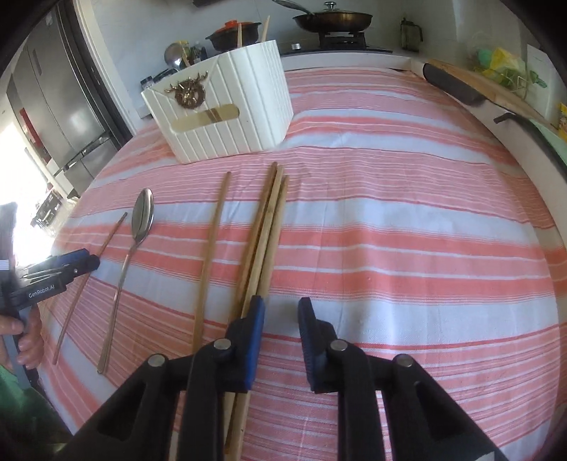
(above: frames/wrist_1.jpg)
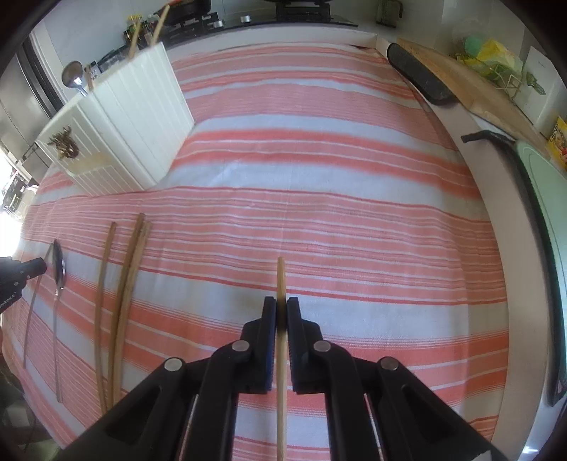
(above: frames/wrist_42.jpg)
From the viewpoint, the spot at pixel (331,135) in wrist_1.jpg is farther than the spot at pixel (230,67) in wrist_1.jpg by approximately 7 cm.
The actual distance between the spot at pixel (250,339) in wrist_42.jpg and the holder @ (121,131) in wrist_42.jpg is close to 18 cm.
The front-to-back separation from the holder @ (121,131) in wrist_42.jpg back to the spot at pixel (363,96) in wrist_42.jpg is 10 cm.
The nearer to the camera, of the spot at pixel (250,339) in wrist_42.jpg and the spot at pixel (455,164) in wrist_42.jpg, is the spot at pixel (250,339) in wrist_42.jpg.
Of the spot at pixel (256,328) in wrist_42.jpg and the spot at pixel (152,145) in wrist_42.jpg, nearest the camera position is the spot at pixel (256,328) in wrist_42.jpg.
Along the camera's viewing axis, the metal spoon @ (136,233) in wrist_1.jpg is 19 cm out.
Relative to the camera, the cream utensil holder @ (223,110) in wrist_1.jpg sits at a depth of 19 cm.
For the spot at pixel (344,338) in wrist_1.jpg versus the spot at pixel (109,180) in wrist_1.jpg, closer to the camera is the spot at pixel (344,338) in wrist_1.jpg.
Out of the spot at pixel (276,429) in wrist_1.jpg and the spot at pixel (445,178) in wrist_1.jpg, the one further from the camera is the spot at pixel (445,178) in wrist_1.jpg.
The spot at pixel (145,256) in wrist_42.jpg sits 16 cm from the camera.
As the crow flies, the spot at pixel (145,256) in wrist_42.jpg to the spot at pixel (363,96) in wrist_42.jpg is 32 cm.
